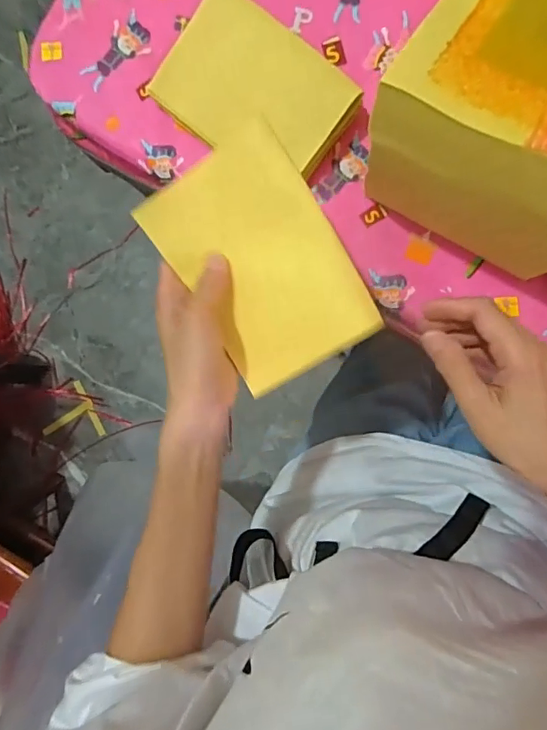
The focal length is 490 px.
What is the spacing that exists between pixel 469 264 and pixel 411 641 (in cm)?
31.1

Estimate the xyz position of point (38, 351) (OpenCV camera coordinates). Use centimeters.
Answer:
(-59.1, -3.3, 123.6)

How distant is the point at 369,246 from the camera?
1.474 feet

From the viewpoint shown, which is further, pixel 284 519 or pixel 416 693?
pixel 284 519

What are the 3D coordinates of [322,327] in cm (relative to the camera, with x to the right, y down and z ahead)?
(3.5, -2.6, 34.9)

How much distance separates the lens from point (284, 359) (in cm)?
35.9

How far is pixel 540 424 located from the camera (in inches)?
11.98

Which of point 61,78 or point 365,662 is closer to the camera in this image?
point 365,662

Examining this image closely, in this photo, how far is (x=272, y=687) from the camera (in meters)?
0.250

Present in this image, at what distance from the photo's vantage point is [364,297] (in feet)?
1.109

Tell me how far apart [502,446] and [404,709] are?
0.554ft

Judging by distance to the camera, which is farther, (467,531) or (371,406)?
(371,406)

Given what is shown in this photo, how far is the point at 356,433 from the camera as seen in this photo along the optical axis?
0.617m

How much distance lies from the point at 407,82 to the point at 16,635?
754 mm

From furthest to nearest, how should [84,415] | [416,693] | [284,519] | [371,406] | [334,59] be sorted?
[84,415] > [371,406] > [284,519] > [334,59] > [416,693]

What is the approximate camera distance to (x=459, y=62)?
0.938ft

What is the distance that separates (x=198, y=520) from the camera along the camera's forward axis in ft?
1.171

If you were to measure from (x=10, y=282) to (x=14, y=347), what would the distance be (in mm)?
171

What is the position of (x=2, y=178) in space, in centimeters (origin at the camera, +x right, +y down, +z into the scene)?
(-69.4, -47.7, 126.1)

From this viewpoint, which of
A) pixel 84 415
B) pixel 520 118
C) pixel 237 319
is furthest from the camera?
pixel 84 415

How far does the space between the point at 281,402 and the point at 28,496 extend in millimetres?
679

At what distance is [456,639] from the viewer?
273mm

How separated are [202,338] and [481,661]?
24.1 cm
